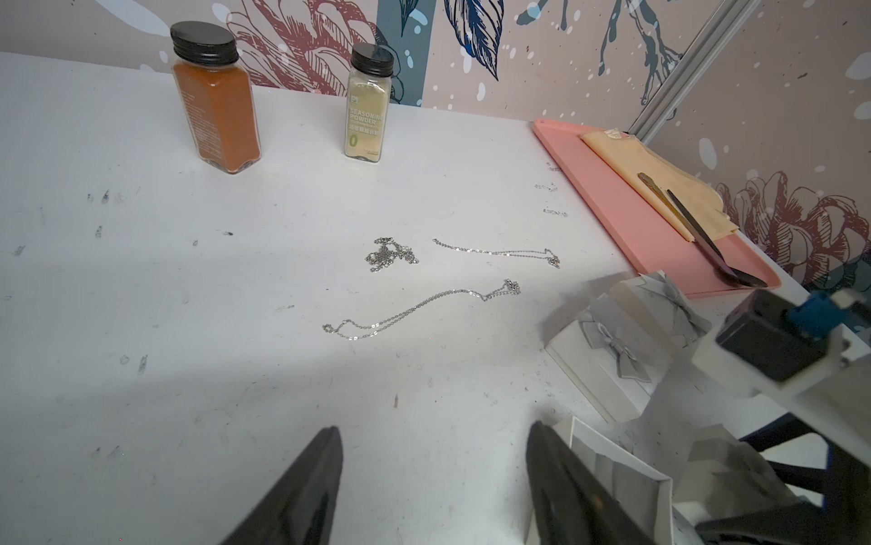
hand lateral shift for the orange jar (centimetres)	17.6 to the left
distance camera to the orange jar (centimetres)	24.3
